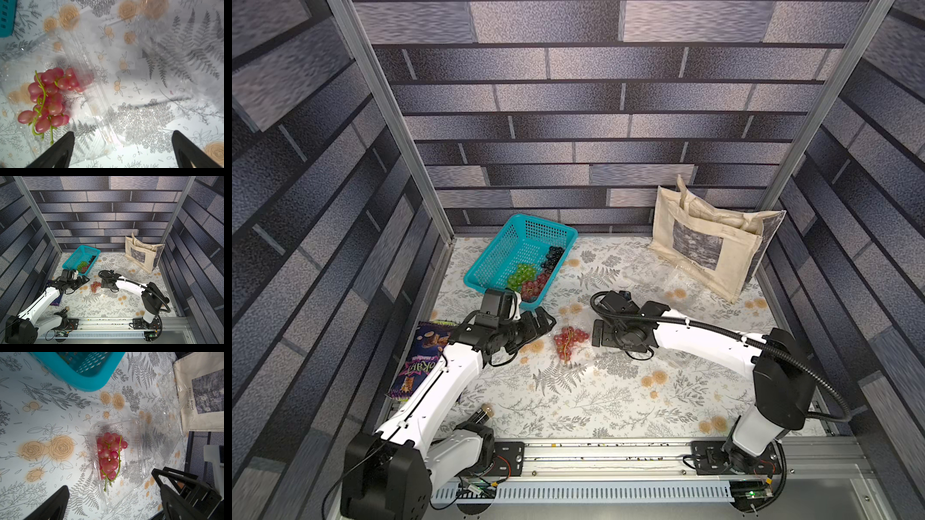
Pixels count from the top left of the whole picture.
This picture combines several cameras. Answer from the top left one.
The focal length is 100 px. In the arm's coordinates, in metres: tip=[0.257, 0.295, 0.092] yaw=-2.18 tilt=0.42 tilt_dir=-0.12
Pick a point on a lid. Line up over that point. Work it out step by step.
Lid: pixel (148, 85)
Where the gripper would land: (132, 106)
Error right in the image ≈ 0.026 m
Error up in the image ≈ 0.035 m
Image right, in the arm's axes = (cos(yaw), sin(yaw)) = (cos(-2.18), sin(-2.18)) = (-0.572, -0.820)
Image up, in the arm's axes = (-sin(yaw), cos(yaw)) = (0.820, -0.572)
Move = error right × image right + error up × image up = 0.026 × (-0.572, -0.820) + 0.035 × (0.820, -0.572) = (0.014, -0.041) m
Target = tip + move = (0.257, 0.295) + (0.014, -0.041) = (0.271, 0.254) m
Distance to move = √(0.014² + (-0.041)²) = 0.043 m
Lined up before the move (within 0.02 m)? 0.043 ≥ 0.02, so no
